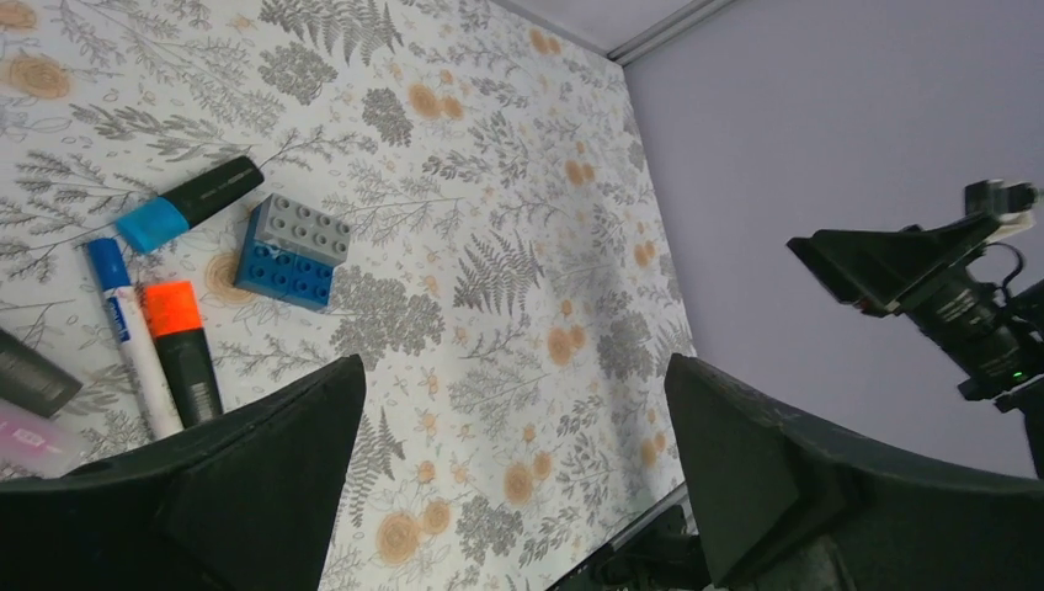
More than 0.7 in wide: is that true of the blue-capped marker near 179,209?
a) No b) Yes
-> b
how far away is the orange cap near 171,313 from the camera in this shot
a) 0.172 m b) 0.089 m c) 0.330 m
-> c
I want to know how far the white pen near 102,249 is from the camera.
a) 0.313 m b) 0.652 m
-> a
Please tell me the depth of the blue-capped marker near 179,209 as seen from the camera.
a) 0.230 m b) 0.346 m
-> b
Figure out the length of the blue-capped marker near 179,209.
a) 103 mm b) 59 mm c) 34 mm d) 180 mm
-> a
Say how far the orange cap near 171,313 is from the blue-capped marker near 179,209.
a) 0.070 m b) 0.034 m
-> a
